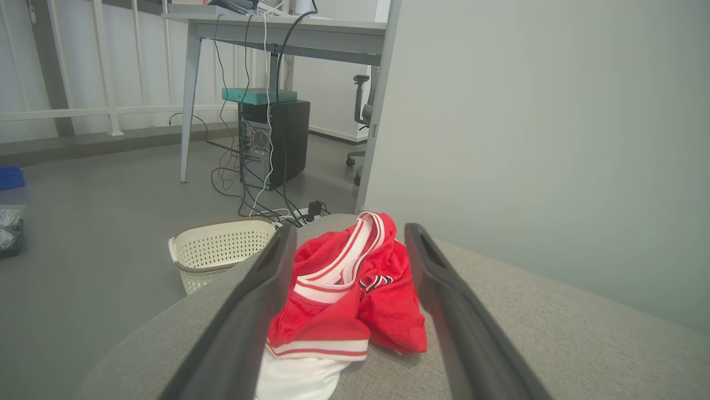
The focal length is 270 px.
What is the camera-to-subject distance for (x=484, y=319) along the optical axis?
0.212ft

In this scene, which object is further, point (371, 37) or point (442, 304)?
point (371, 37)

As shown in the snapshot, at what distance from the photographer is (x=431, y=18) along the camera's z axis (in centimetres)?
62.5

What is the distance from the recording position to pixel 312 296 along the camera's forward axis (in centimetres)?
25.2

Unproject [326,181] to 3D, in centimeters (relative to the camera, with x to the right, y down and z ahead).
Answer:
(-17.4, -20.0, 182.9)

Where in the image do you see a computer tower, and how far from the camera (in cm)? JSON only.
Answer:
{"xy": [274, 141], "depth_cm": 141.1}

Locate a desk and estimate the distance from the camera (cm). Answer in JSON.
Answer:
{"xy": [278, 28], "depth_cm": 84.4}

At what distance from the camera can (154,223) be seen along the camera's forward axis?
44.11 inches

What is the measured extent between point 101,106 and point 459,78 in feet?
6.989

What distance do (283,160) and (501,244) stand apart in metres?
1.214

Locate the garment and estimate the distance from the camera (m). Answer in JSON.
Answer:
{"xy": [344, 294], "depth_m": 0.258}

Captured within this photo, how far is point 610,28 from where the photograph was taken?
1.596 ft

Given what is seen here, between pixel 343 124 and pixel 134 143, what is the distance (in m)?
1.809

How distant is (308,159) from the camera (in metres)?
2.243

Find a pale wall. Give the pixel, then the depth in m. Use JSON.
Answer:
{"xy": [554, 139], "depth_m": 0.589}

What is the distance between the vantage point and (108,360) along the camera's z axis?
0.248 m

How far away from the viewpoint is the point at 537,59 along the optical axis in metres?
0.558

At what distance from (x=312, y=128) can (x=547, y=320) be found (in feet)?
9.941

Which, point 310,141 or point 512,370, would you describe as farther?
point 310,141

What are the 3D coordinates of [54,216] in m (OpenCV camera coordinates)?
(-1.204, 0.021, 1.050)

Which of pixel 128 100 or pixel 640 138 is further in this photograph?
pixel 128 100
